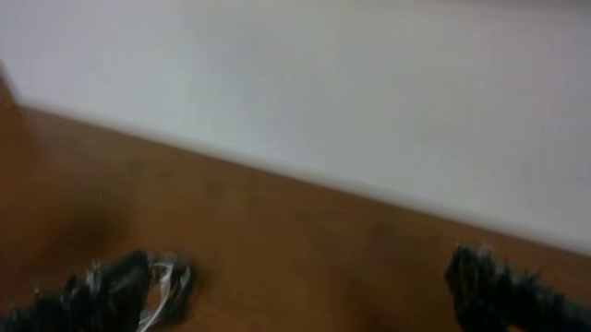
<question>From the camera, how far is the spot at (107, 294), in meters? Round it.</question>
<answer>approximately 0.07 meters</answer>
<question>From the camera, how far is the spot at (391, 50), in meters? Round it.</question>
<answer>approximately 0.46 meters</answer>
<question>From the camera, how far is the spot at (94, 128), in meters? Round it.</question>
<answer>approximately 0.78 meters</answer>
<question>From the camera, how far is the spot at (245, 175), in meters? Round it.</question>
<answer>approximately 0.65 meters</answer>
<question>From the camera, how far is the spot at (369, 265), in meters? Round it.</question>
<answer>approximately 0.48 meters</answer>
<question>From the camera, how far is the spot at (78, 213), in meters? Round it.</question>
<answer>approximately 0.54 meters</answer>
